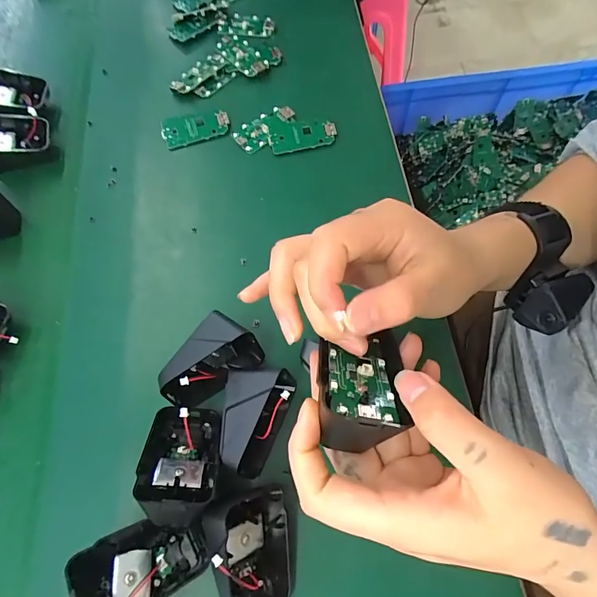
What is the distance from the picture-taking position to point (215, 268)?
1.108 feet

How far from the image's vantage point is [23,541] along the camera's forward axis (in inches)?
10.33

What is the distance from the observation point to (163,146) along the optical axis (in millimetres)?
381

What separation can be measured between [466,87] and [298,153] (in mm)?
567

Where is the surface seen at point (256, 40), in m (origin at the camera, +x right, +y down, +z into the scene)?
(-0.046, -0.286, 0.443)

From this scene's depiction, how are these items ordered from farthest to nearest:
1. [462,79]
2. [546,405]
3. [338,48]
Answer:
1. [462,79]
2. [338,48]
3. [546,405]

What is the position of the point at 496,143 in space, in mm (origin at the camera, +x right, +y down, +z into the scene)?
(390, -305, 784)

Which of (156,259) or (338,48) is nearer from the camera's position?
(156,259)

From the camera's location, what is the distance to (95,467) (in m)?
0.286

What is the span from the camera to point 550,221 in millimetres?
278

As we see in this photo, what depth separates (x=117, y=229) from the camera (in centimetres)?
34.3

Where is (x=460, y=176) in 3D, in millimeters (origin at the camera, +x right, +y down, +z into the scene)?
(300, -226, 739)

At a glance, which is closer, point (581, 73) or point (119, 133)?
point (119, 133)

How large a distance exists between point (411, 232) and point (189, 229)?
0.211m

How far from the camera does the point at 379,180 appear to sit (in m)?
0.370

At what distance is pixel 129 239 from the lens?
34.0cm

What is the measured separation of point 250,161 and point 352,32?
20.4 cm

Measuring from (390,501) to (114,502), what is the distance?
0.689ft

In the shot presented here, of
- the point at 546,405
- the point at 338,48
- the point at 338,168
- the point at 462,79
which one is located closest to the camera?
the point at 546,405

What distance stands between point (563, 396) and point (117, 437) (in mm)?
347

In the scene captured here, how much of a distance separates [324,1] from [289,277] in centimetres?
45.3

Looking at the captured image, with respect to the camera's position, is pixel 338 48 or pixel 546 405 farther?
pixel 338 48

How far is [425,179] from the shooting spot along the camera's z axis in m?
0.780
